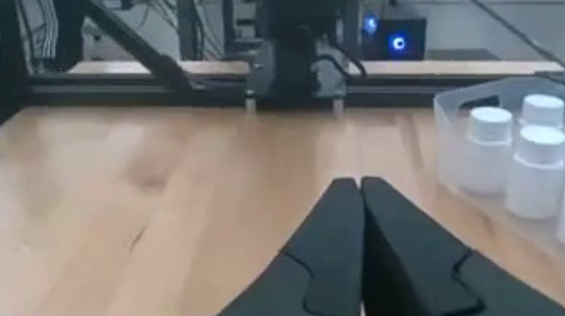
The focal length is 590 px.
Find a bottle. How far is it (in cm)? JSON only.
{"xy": [533, 190], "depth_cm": 47.5}
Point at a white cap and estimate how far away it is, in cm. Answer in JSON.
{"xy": [490, 120], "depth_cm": 50.7}
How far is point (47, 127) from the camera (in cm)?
68.3
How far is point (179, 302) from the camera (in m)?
0.402
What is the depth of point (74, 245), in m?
0.466
